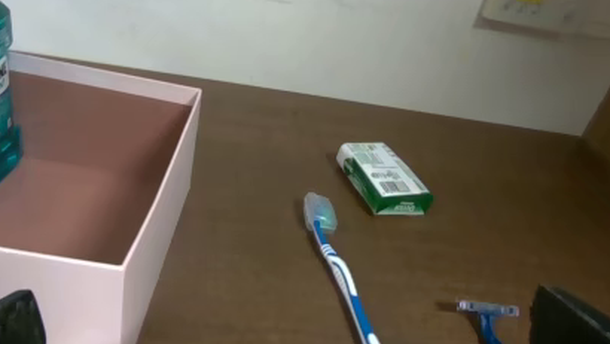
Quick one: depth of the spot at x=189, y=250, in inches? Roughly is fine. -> 14 inches
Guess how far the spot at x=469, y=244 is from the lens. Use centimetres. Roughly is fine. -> 44 centimetres
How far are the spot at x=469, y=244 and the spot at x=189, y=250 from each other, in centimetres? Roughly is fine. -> 24 centimetres
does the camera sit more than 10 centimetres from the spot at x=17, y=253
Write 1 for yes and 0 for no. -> 1
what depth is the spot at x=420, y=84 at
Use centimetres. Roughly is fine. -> 66 centimetres
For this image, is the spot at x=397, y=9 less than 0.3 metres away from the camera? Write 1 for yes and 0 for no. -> 0
